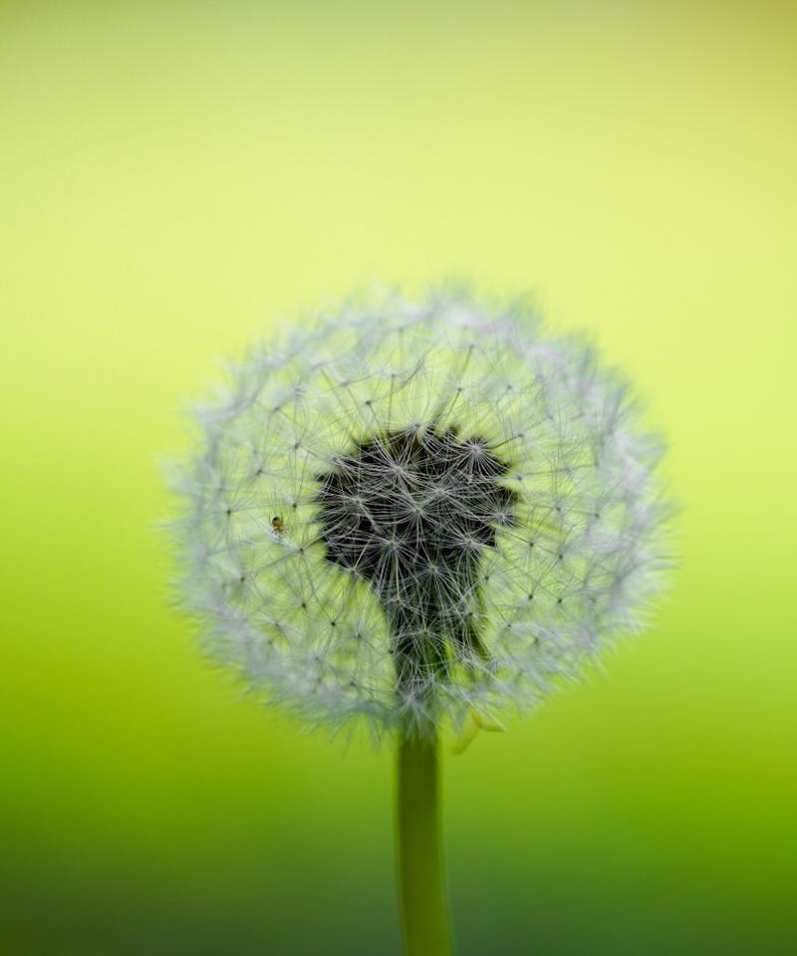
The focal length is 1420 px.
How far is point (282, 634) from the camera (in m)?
0.132
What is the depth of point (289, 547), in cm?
13.1
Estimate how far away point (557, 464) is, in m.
0.133
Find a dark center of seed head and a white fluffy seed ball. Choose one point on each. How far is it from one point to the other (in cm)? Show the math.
Dark center of seed head: pixel (417, 538), depth ≈ 12.7 cm
White fluffy seed ball: pixel (417, 516), depth ≈ 12.7 cm
Offset across the image ≈ 0.2 cm
Depth offset = 12.7 − 12.7 = 0.0 cm
Total distance = √(offset across the image² + depth offset²) = √(0.2² + 0.0²) = 0.2 cm
